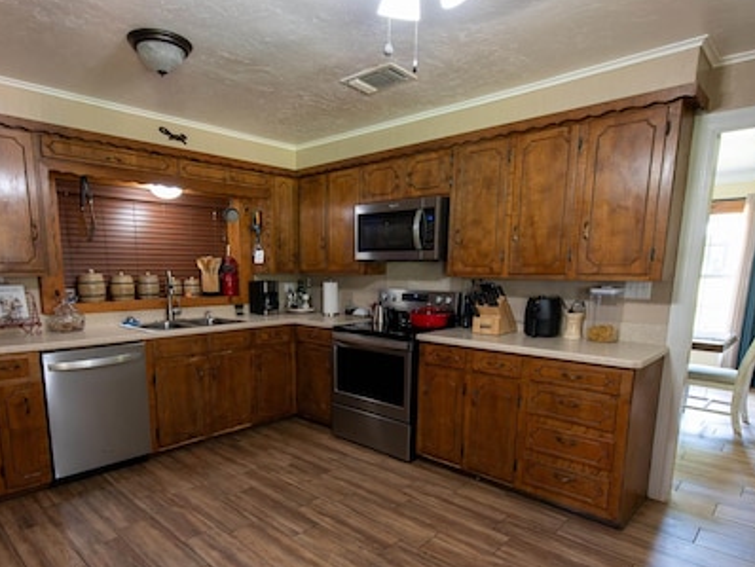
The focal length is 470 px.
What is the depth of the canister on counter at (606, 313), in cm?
302.7
